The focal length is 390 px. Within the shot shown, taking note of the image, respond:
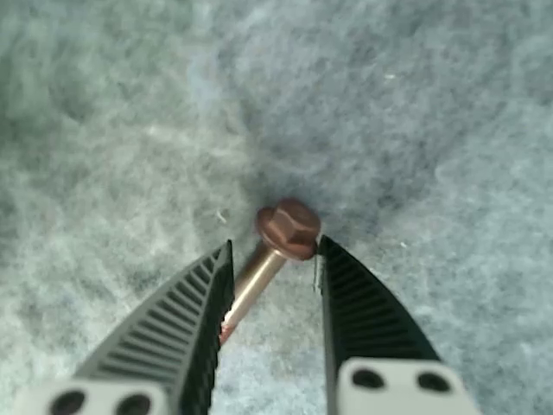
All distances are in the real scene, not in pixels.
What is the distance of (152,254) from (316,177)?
59 millimetres

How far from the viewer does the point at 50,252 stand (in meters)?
0.130

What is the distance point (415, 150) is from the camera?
0.359ft

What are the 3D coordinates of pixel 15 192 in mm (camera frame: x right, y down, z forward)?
(-82, -5, 123)

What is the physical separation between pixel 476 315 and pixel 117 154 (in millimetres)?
127

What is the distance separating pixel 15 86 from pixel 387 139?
10.6 centimetres

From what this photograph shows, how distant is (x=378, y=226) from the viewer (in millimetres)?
119

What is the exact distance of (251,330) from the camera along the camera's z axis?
0.134 meters

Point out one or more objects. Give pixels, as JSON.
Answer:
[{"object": "bolt", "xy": [276, 252]}]

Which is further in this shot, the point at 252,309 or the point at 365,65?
the point at 252,309

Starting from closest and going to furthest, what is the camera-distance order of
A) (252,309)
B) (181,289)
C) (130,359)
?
(130,359), (181,289), (252,309)

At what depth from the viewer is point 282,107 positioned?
10.5cm

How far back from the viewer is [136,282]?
13.1cm

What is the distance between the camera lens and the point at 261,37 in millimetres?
100

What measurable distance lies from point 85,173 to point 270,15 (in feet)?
0.234

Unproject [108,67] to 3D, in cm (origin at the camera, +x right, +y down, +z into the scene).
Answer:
(-4.6, -3.9, 10.7)

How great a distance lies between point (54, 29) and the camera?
4.10 inches
